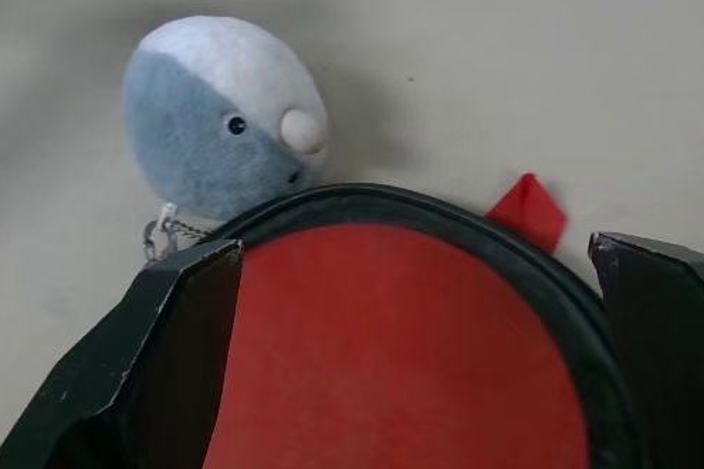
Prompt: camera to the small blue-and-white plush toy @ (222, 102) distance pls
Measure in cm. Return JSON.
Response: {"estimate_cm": 18.0}

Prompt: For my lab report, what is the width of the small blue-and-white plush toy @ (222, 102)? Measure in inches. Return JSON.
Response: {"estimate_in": 2.6}

